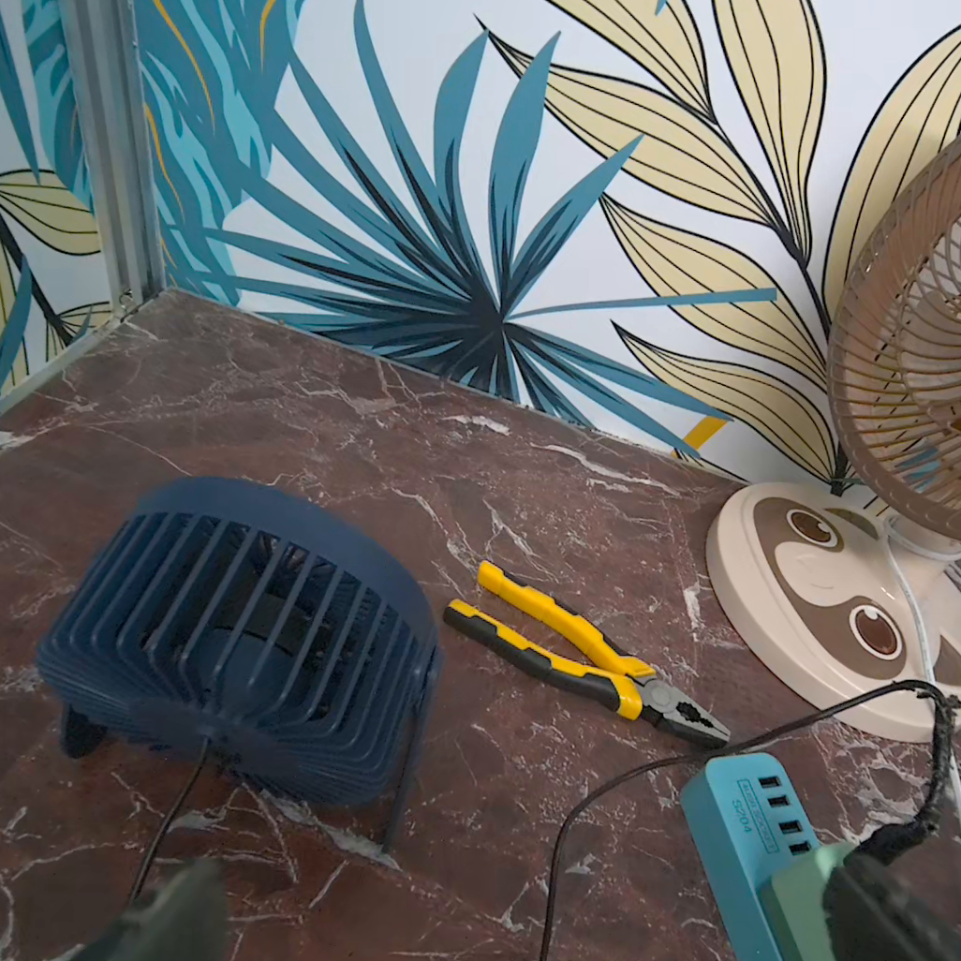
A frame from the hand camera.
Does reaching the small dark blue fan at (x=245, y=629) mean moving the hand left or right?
left
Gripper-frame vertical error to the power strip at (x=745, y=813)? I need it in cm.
down 17.2cm
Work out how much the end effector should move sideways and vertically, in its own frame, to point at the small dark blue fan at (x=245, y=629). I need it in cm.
left 9.0cm, then down 3.2cm
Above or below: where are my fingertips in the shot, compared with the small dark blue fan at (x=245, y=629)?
below
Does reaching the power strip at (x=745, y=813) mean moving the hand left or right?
right
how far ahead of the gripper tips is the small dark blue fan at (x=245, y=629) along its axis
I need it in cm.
10.6cm
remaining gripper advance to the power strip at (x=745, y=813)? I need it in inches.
6.2in
